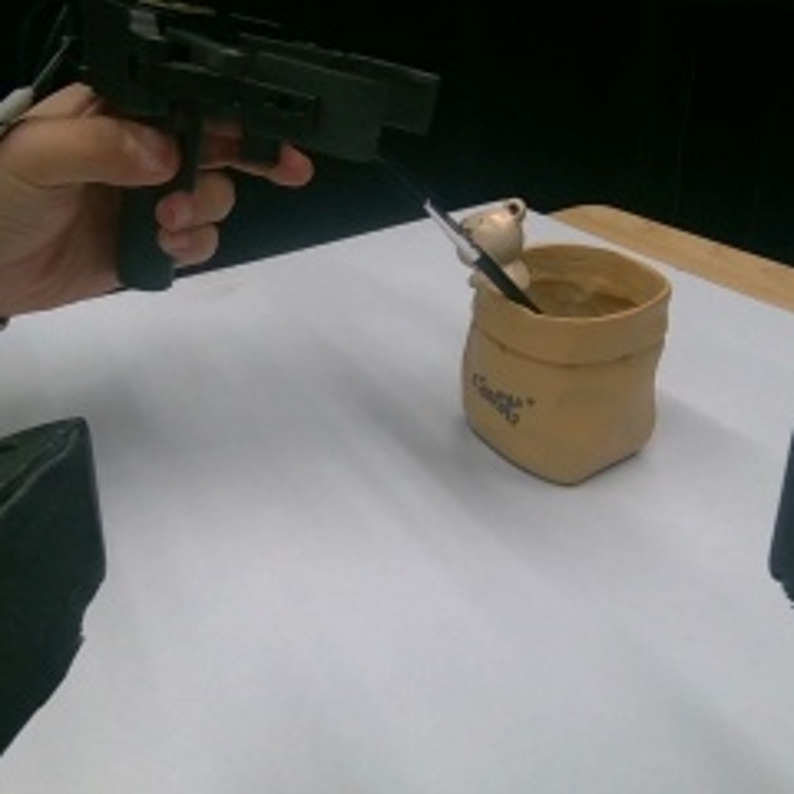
The real-world width of the pot is close to 3.0 in.
Relative to the camera, the pot sits at a depth of 10.8 in.
